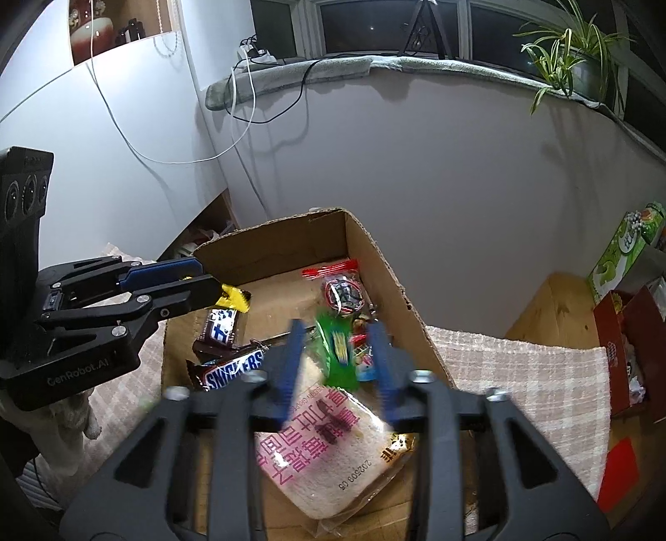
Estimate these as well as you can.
In this image, the depth of pixel (139, 172) is roughly 42.2 centimeters.
Pixel (394, 142) has a depth from the camera of 46.2 centimeters.
From pixel (184, 325) to pixel (333, 446) it is 15.0 centimeters.
The estimated depth of pixel (529, 146) from the camera is 34.6 centimeters.
Measured from the camera, the closer of pixel (333, 446) and pixel (184, 325) is pixel (333, 446).
